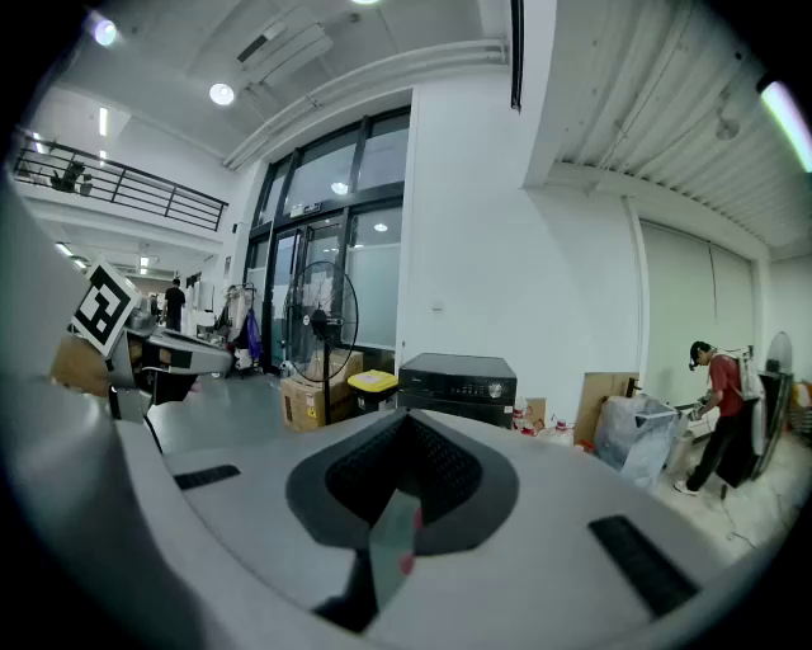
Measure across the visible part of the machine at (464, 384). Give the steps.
True span ≈ 59.0 cm
Endpoints: (399, 372), (515, 395)
Span in the image = sqrt((515 - 399)^2 + (395 - 372)^2) = 118 px
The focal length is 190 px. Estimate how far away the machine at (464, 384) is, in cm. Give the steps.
Distance from the camera = focal length * true span / span in the image = 190 * 59.0 / 118 = 95.0 cm
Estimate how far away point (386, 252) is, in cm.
231.2
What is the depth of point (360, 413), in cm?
160.5
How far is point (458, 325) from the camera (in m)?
1.64
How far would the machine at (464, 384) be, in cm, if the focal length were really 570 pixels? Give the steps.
Distance from the camera = focal length * true span / span in the image = 570 * 59.0 / 118 = 285.0 cm
